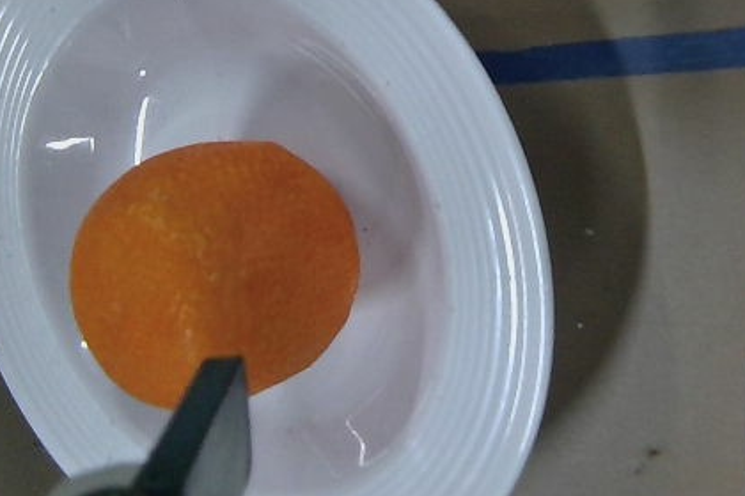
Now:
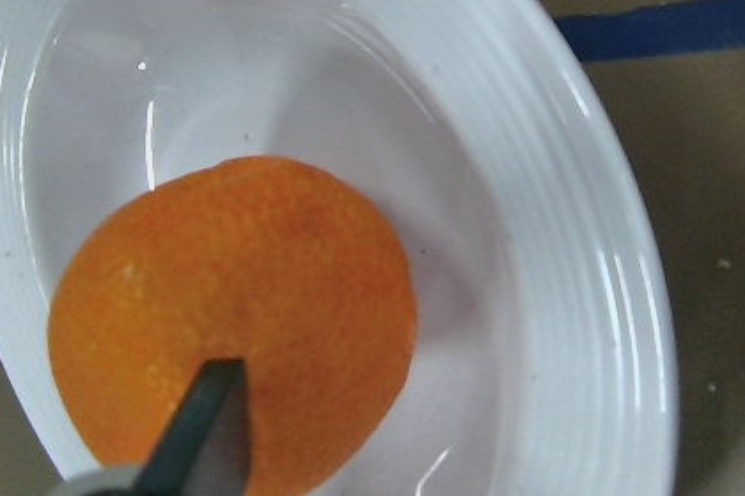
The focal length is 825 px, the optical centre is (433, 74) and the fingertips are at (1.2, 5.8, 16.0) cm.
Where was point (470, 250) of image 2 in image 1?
[403, 220]
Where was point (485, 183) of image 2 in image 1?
[420, 168]
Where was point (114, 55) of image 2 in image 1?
[112, 67]
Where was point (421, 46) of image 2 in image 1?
[377, 66]
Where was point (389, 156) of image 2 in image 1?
[341, 150]
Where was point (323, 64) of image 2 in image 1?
[290, 78]
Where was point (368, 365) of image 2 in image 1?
[323, 288]
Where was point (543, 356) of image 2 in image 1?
[460, 294]
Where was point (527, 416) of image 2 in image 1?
[446, 343]
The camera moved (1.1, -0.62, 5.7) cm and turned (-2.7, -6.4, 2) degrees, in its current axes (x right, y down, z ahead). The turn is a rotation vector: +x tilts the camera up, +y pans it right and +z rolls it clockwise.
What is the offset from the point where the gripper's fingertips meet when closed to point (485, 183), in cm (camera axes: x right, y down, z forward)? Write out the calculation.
In image 1: (420, 168)
Lens distortion: small
Corrected for the turn = (420, 168) rotated by (2.7, 6.4, -2) degrees = (515, 128)
Parallax in y = 128 − 183 = -55 px
Pixels from centre = 128 − 74 = 54 px
Depth = (focal length × move down − pixels from centre × move ahead) / parallax = (825 × (-0.62) − 54 × 5.7) / (-55) = (-511.5 − 307.8) / (-55) = -819.3 / (-55) = 14.9 cm
Right of the camera = (x − centre x) × depth / focal length = (485 − 433) × 14.9 / 825 = 0.9 cm
Down from the camera = (y − centre y) × depth / focal length = (183 − 74) × 14.9 / 825 = 2.0 cm
From the fingertips = (right, down, depth) − fingertips = (0.9, 2.0, 14.9) − (1.2, 5.8, 16.0) = (-0.3, -3.8, -1.1) cm
Between the fingers? no
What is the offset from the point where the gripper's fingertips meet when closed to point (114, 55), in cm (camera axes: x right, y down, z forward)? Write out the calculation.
In image 1: (112, 67)
Lens distortion: small
Corrected for the turn = (112, 67) rotated by (2.7, 6.4, -2) degrees = (213, 38)
Parallax in x = 213 − 114 = 99 px
Pixels from centre = 213 − 433 = -220 px
Depth = (focal length × move right − pixels from centre × move ahead) / parallax = (825 × 1.1 − (-220) × 5.7) / 99 = (907.5 − (-1254)) / 99 = 2161.5 / 99 = 21.8 cm
Right of the camera = (x − centre x) × depth / focal length = (114 − 433) × 21.8 / 825 = -8.4 cm
Down from the camera = (y − centre y) × depth / focal length = (55 − 74) × 21.8 / 825 = -0.5 cm
From the fingertips = (right, down, depth) − fingertips = (-8.4, -0.5, 21.8) − (1.2, 5.8, 16.0) = (-9.6, -6.3, 5.8) cm
Between the fingers? no
